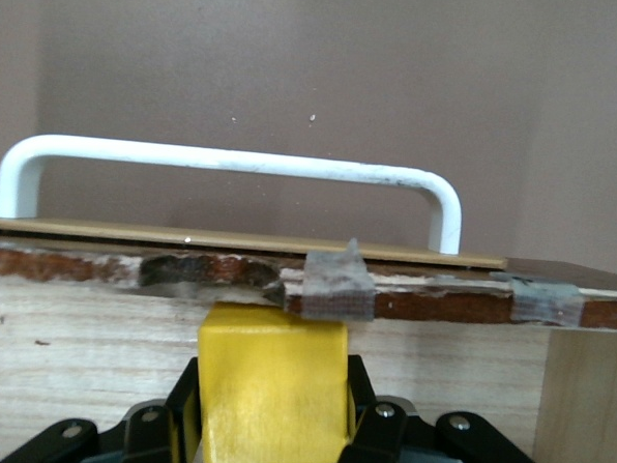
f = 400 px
straight-line distance the spot at column 115, row 258 to the yellow block seen at column 271, row 387 (centimeters): 6
z offset the yellow block seen at column 271, row 387 from the spot at column 115, row 258 (centimeters): 3
farther one between the spot at column 521, row 135 and the spot at column 123, row 326: spot at column 521, row 135
the spot at column 591, row 153 depth (from camera) (centimeters): 30
the spot at column 191, row 412 distance from lens (centimeters): 13
